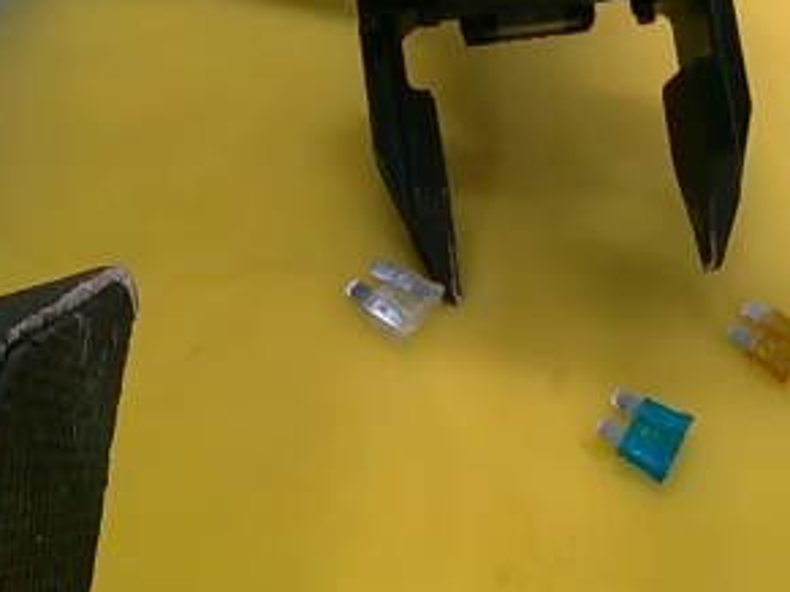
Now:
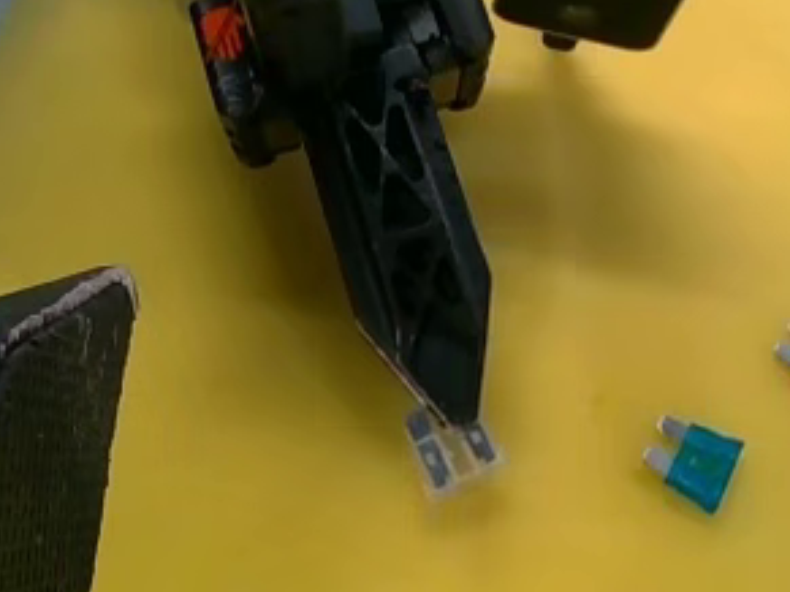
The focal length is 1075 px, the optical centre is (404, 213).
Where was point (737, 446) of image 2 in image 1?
[687, 420]
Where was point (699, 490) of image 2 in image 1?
[649, 460]
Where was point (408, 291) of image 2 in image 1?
moved
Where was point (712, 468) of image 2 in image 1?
[663, 440]
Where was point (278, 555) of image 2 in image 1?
[246, 510]
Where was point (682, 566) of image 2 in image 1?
[632, 530]
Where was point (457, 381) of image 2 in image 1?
moved
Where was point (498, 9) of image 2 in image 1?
moved
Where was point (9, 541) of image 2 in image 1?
on the gripper
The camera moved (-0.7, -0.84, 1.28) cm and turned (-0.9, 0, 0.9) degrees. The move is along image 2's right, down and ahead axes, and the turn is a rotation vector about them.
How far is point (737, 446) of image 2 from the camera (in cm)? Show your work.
In image 1: (687, 420)
Lens distortion: small
With the camera's turn undone = (687, 420) rotated by (0.9, 0, -0.9) degrees = (689, 398)
Shift in x = 689 - 737 = -48 px
Pixels from centre = 689 - 404 = 285 px
Depth = (focal length * move right - pixels from centre * move ahead) / shift = (1075 * (-0.7) - 285 * 1.28) / (-48) = (-752.5 - 364.8) / (-48) = -1117.3 / (-48) = 23.3 cm
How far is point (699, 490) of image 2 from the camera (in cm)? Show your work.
In image 1: (649, 460)
Lens distortion: small
With the camera's turn undone = (649, 460) rotated by (0.9, 0, -0.9) degrees = (652, 438)
Shift in y = 438 - 490 = -52 px
Pixels from centre = 438 - 213 = 225 px
Depth = (focal length * move down - pixels from centre * move ahead) / shift = (1075 * (-0.84) - 225 * 1.28) / (-52) = (-903 - 288) / (-52) = -1191 / (-52) = 22.9 cm
